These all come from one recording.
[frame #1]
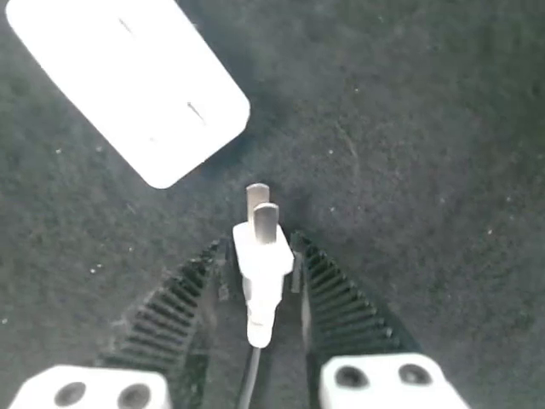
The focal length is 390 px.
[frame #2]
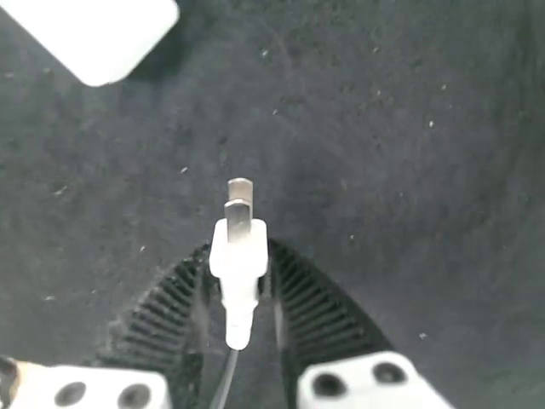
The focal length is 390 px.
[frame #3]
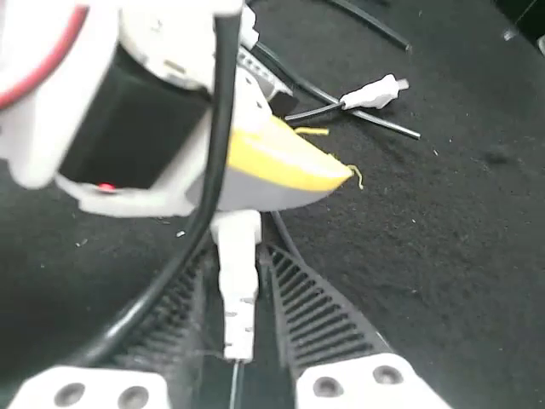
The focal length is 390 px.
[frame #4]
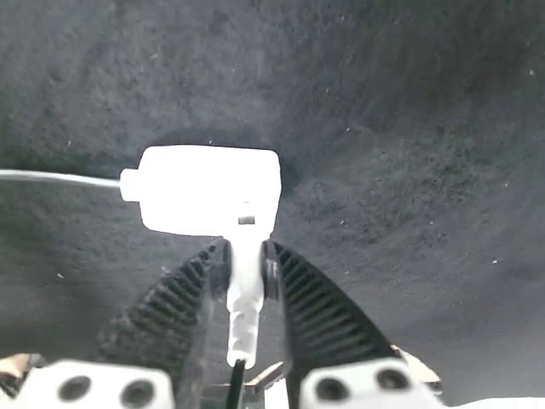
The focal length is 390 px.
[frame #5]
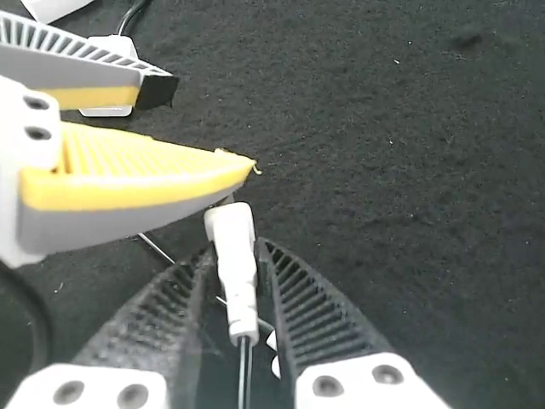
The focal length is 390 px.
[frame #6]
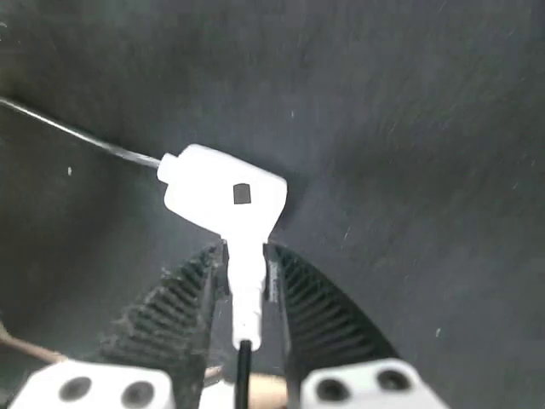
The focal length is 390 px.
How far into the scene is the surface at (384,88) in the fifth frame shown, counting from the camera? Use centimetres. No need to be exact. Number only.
24
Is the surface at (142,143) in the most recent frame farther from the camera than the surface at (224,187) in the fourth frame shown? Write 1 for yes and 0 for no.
1
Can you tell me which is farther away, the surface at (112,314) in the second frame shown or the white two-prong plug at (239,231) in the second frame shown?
surface at (112,314) in the second frame shown
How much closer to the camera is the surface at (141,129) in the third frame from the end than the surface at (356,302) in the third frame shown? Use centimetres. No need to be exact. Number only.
8
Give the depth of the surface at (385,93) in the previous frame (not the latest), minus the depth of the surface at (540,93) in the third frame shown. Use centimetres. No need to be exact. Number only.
-10
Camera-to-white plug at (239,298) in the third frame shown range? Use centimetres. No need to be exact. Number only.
11
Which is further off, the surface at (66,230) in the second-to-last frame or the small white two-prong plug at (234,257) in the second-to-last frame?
small white two-prong plug at (234,257) in the second-to-last frame
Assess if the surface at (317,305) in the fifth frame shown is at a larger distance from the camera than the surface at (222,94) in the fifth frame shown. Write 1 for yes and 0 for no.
0
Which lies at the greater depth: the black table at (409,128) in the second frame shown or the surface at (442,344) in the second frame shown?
surface at (442,344) in the second frame shown
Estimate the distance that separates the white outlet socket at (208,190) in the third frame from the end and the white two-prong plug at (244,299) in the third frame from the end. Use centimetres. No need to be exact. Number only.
4
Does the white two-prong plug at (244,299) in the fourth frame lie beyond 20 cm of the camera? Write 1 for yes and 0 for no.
0
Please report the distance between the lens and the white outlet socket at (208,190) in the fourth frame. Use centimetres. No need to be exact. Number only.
13
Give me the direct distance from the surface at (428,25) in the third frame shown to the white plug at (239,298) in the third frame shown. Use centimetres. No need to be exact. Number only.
33
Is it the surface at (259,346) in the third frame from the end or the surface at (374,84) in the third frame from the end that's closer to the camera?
surface at (374,84) in the third frame from the end
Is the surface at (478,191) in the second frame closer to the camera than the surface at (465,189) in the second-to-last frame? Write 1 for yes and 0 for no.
1
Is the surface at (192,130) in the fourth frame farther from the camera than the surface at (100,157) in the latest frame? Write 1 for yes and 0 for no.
0
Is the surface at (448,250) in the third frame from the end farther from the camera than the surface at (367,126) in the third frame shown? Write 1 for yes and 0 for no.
0
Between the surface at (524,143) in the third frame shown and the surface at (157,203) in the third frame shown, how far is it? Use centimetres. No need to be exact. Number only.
32
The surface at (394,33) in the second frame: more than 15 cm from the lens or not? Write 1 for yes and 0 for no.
0
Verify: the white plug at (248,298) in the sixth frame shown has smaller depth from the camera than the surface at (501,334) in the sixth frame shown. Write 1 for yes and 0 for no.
1
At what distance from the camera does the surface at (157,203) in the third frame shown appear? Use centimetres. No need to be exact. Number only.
10
